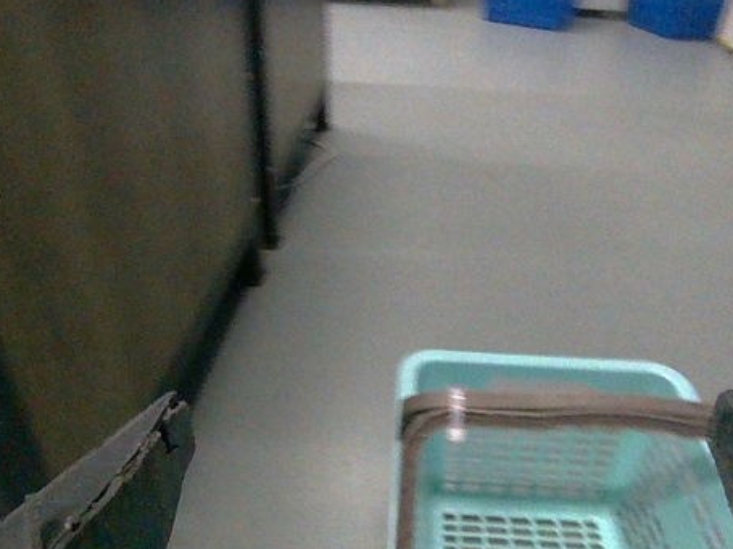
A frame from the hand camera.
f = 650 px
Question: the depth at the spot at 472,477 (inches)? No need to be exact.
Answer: 29 in

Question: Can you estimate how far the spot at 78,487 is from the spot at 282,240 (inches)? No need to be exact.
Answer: 48 in

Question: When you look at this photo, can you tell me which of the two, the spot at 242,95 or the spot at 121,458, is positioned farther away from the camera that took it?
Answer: the spot at 242,95

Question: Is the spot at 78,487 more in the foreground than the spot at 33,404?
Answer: yes

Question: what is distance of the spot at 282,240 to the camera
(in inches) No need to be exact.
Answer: 51 in

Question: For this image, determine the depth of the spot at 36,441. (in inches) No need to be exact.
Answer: 19 in

